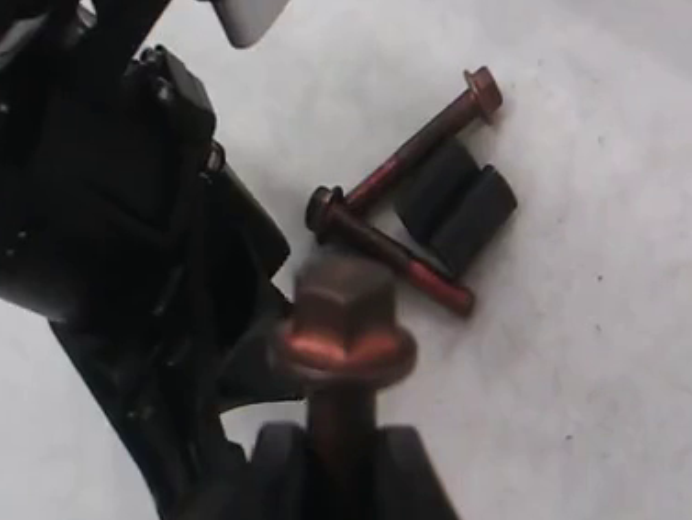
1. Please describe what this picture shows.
The picture shows a copper-coloured flanged bolt held between dark gripper fingers, above a pale surface on which two similar bolts and two dark cylindrical pieces lie beside a large black mechanical object.
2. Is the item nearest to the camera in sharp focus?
No, the item nearest to the camera appears blurred.
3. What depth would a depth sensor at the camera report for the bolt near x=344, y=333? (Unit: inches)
About 4.3 inches.
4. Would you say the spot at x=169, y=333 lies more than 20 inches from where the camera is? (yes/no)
No.
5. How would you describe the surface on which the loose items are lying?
The surface is pale and mostly plain, with faint mottling and a few small dark specks.
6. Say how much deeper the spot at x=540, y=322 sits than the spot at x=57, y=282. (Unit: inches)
About 3.3 inches.
